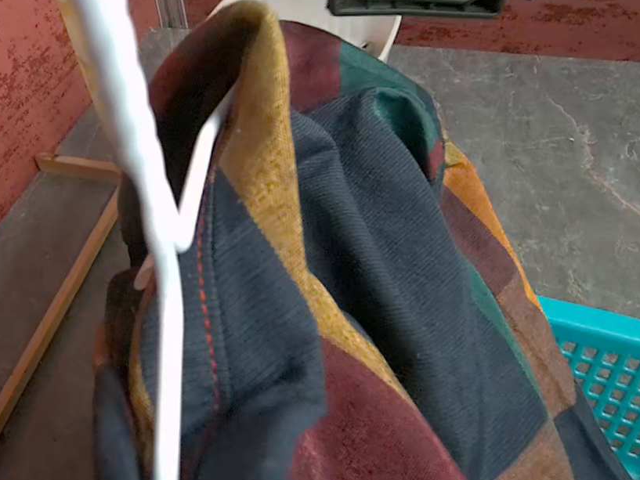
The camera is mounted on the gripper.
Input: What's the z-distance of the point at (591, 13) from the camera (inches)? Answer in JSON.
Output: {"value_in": 28.9}
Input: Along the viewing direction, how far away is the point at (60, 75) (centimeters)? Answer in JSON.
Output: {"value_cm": 61.8}
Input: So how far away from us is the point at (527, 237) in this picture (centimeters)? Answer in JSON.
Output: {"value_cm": 56.9}
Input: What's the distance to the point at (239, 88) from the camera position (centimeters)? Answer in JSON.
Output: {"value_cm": 12.0}
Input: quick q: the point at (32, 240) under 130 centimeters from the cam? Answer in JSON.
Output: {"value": true}
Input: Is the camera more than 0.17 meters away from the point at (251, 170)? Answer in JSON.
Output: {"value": false}
